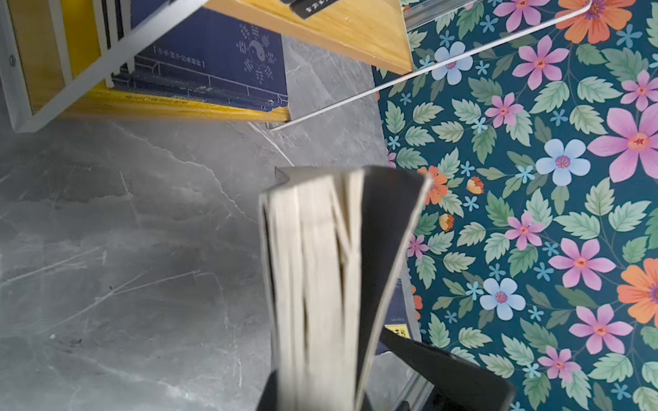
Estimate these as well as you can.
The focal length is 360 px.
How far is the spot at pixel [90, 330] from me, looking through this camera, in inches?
roughly 10.7 in
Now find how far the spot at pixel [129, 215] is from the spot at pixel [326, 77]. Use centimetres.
roughly 44.0 cm
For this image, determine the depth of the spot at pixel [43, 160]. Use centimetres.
roughly 25.8 cm
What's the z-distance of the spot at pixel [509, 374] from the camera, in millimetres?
roughly 812 mm
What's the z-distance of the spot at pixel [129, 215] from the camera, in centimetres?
roughly 30.8 cm
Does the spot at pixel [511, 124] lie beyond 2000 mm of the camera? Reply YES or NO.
NO
